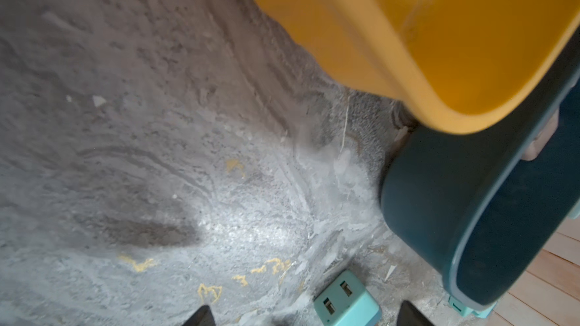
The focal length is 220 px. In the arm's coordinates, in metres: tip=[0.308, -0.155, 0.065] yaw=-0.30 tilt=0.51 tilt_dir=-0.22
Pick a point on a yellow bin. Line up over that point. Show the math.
Yellow bin: pixel (455, 48)
Where the gripper would land: (266, 243)
Gap right in the image ≈ 0.085 m
Gap up in the image ≈ 0.097 m
Image right, in the arm's axes = (cos(yaw), sin(yaw)) = (cos(-0.30), sin(-0.30)) = (0.955, -0.296)
Image up, in the arm's axes = (-sin(yaw), cos(yaw)) = (0.296, 0.955)
Move = gap right × image right + gap up × image up = 0.085 × (0.955, -0.296) + 0.097 × (0.296, 0.955) = (0.110, 0.067) m
New position = tip + move = (0.308, -0.155) + (0.110, 0.067) = (0.418, -0.088) m
Length of the move = √(0.110² + 0.067²) = 0.129 m
Lined up before the move (within 0.02 m)? 0.129 ≥ 0.02, so no
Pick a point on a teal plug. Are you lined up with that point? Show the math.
Teal plug: pixel (347, 309)
Where the gripper would land: (266, 243)
Gap right in the image ≈ 0.048 m
Gap up in the image ≈ -0.057 m
Image right, in the arm's axes = (cos(yaw), sin(yaw)) = (cos(-0.30), sin(-0.30)) = (0.955, -0.296)
Image up, in the arm's axes = (-sin(yaw), cos(yaw)) = (0.296, 0.955)
Move = gap right × image right + gap up × image up = 0.048 × (0.955, -0.296) + (-0.057) × (0.296, 0.955) = (0.029, -0.069) m
New position = tip + move = (0.308, -0.155) + (0.029, -0.069) = (0.337, -0.224) m
Length of the move = √(0.029² + (-0.069)²) = 0.075 m
Lined up (within 0.02 m)? 0.075 ≥ 0.02, so no
